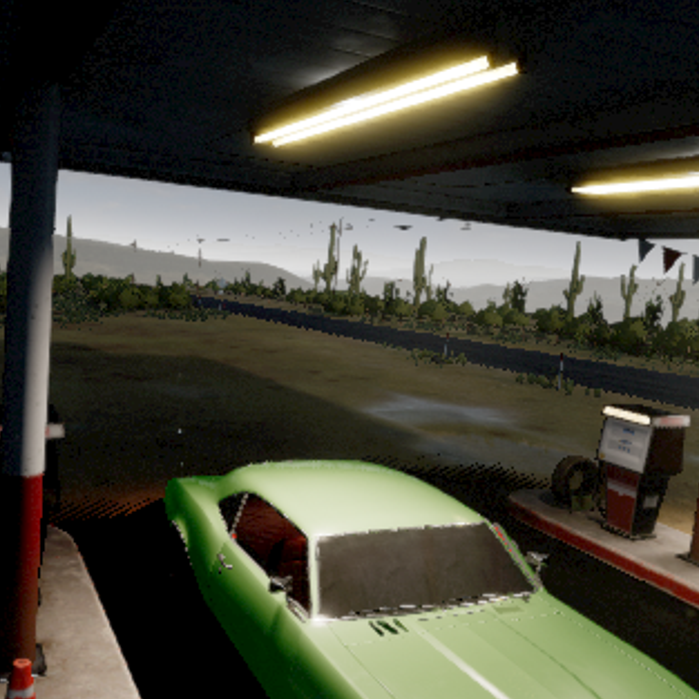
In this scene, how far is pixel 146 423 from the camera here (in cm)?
1317

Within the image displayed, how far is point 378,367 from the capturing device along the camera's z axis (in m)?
25.6

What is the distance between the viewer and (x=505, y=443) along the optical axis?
14.6 meters

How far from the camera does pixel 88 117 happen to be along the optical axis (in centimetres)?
636

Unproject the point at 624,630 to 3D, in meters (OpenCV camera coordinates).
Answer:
(2.50, 2.60, 6.98)

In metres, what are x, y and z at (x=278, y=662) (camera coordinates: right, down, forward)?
(-0.44, 1.88, 4.26)

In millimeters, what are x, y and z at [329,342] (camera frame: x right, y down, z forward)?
(-1018, -304, 33366)

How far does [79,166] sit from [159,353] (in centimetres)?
1766

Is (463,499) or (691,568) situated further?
(463,499)

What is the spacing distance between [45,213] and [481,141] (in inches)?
143

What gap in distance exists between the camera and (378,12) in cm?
348

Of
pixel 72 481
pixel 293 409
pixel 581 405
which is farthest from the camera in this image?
pixel 581 405

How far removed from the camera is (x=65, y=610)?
18.0ft

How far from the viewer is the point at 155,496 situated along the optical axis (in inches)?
356

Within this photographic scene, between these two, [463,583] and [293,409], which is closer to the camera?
[463,583]

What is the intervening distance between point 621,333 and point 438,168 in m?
35.9

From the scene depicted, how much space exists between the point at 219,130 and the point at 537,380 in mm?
18183

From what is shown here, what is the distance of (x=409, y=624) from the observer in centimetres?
436

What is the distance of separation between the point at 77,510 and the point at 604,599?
591cm

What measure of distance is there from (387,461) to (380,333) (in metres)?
29.3

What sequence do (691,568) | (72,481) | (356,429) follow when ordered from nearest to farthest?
(691,568) < (72,481) < (356,429)

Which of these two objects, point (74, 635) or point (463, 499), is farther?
point (463, 499)

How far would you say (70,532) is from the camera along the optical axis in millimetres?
7537
